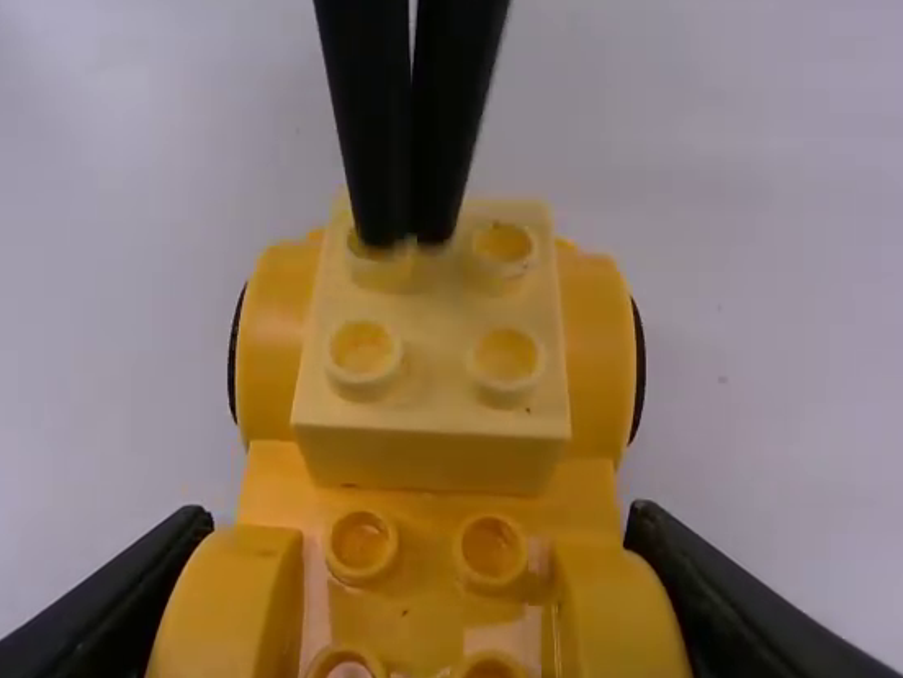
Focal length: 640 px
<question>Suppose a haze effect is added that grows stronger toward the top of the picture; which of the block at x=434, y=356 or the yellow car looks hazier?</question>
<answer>the block</answer>
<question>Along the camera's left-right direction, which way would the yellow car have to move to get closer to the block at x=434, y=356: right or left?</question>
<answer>right</answer>
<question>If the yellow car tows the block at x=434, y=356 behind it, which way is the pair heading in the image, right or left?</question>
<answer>left</answer>
